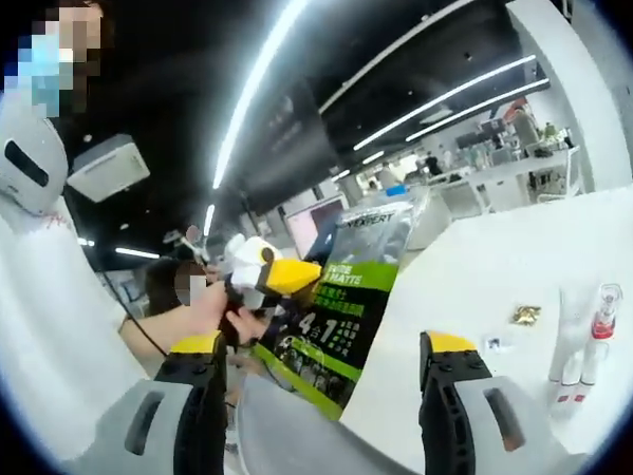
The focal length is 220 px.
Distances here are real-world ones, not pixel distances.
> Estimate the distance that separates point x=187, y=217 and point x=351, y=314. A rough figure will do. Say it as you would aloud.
five thousand one hundred sixty-five millimetres
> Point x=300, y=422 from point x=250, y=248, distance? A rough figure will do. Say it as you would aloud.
three hundred fifty-two millimetres
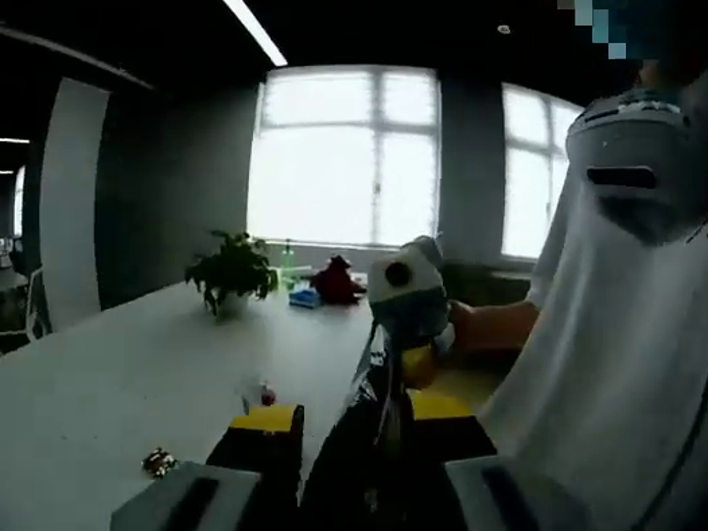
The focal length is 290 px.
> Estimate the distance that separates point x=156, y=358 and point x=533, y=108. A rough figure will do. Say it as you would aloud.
three thousand four hundred fifty-two millimetres
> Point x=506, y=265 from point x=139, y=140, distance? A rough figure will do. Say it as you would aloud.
four thousand two hundred seventy-eight millimetres
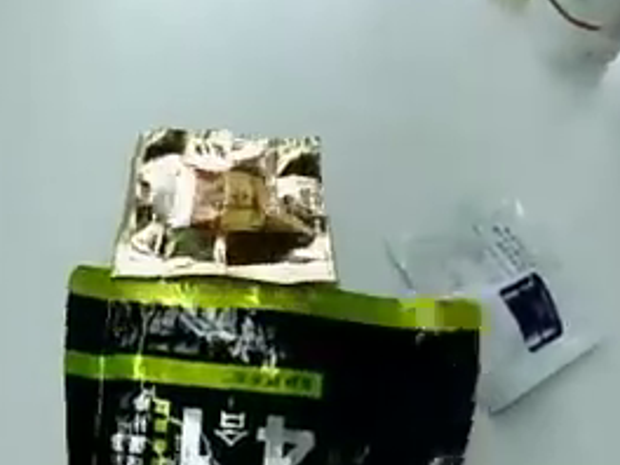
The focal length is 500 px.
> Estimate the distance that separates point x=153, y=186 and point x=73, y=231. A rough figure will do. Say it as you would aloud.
thirty millimetres
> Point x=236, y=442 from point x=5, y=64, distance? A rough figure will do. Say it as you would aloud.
one hundred ninety-eight millimetres
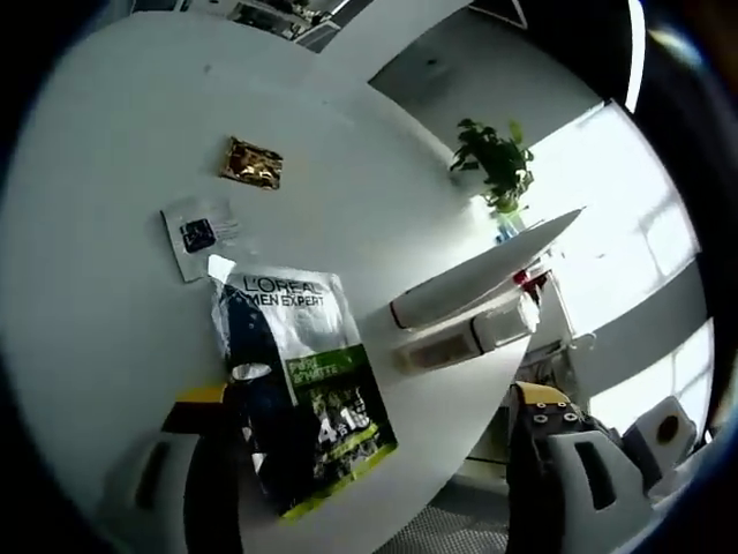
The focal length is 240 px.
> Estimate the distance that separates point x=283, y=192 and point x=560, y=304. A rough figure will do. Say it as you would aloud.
two thousand three hundred forty-one millimetres
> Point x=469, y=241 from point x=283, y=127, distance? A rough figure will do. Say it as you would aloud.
four hundred ninety-three millimetres
